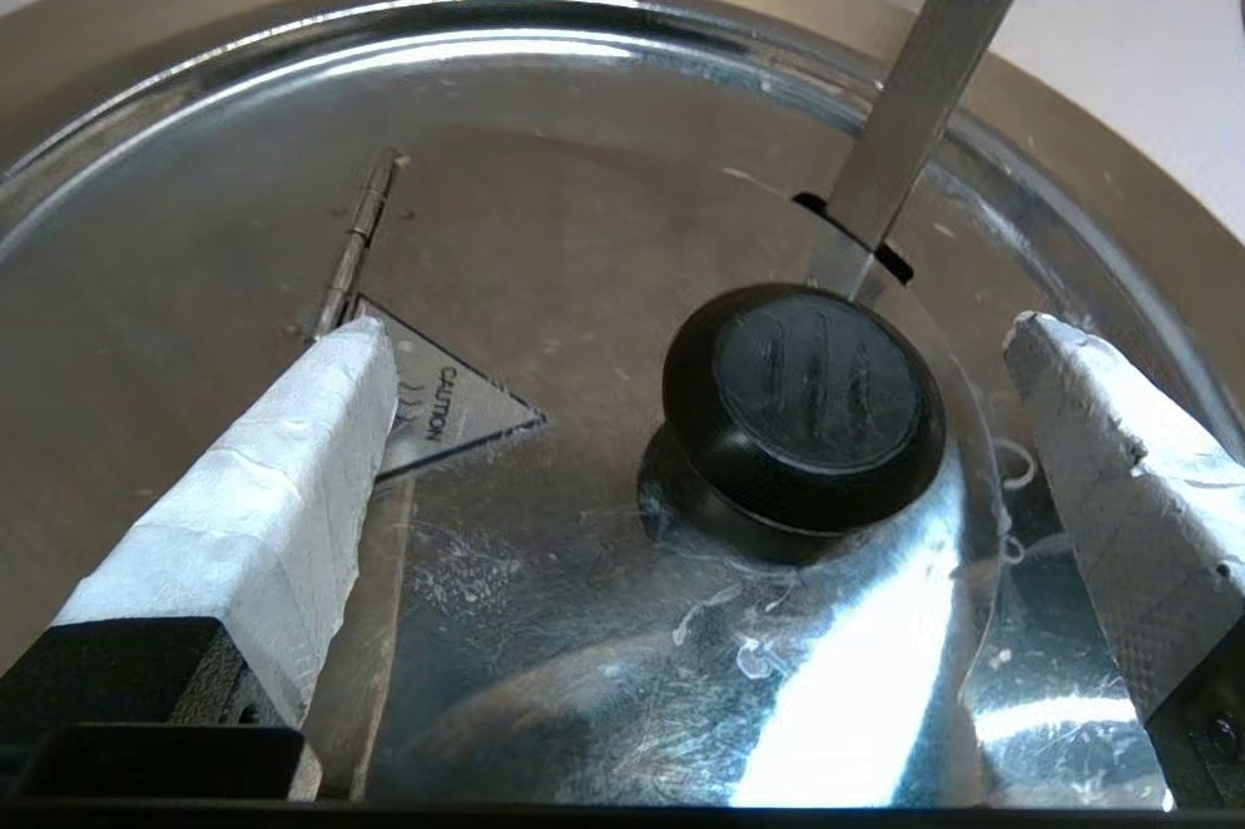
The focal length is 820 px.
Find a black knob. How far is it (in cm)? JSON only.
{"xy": [807, 397], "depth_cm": 12.5}
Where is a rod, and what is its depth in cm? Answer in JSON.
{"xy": [921, 92], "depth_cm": 15.7}
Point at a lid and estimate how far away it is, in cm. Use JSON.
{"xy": [534, 229], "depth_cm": 16.9}
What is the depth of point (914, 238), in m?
0.180
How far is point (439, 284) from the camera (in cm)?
15.8
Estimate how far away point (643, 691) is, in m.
0.123
